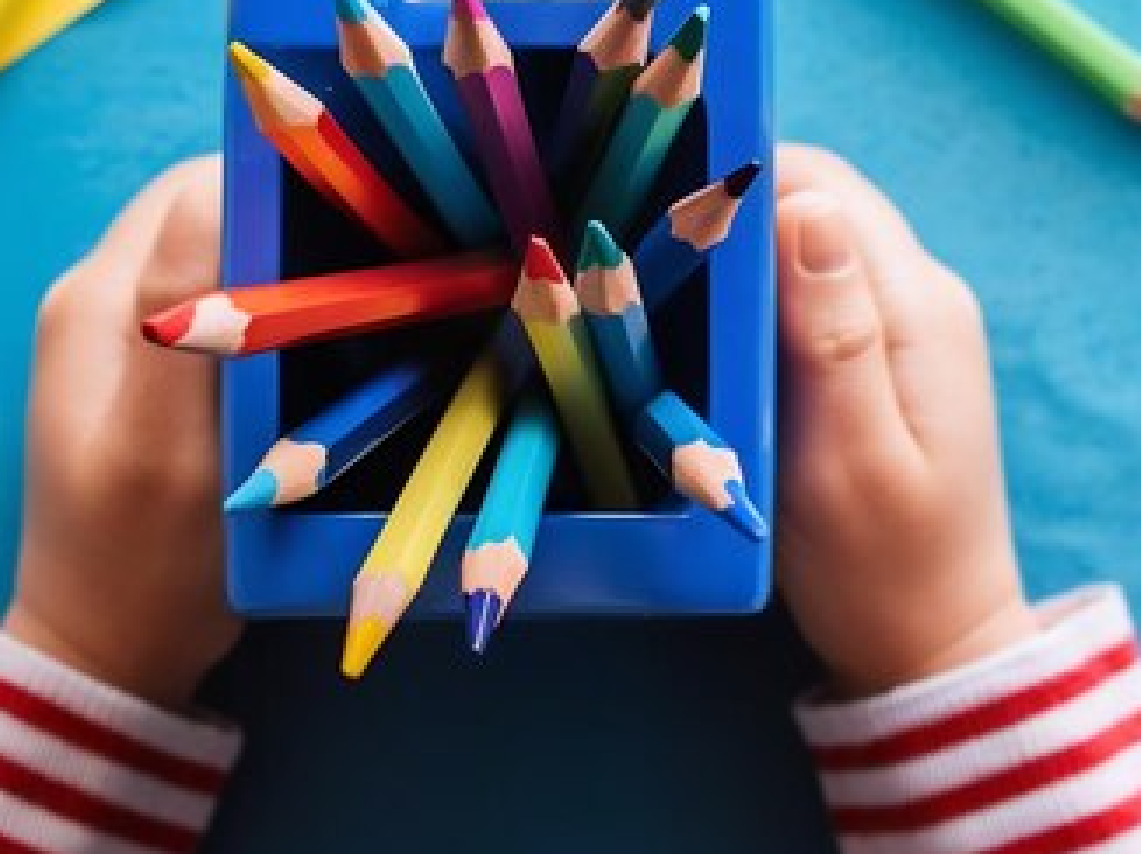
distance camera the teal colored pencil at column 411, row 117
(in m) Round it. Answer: Approx. 0.37 metres
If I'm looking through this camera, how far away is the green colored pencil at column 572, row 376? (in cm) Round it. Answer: Approx. 38 centimetres
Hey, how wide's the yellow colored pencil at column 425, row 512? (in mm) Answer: Approx. 6 millimetres
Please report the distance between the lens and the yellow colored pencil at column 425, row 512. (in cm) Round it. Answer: Approx. 37 centimetres
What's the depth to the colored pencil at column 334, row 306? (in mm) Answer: Approx. 369 millimetres
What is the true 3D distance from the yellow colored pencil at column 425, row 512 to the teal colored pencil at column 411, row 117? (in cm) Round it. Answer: Approx. 5 centimetres
